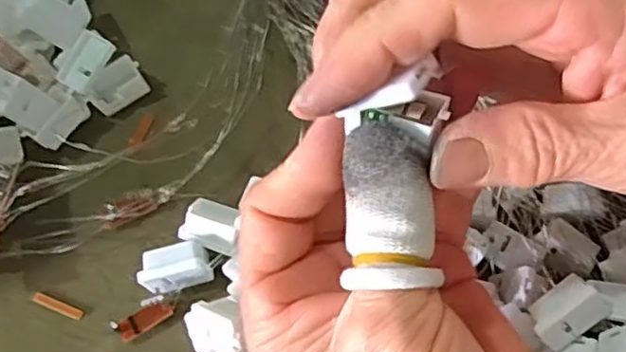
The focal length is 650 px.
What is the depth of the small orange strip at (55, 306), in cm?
26.8
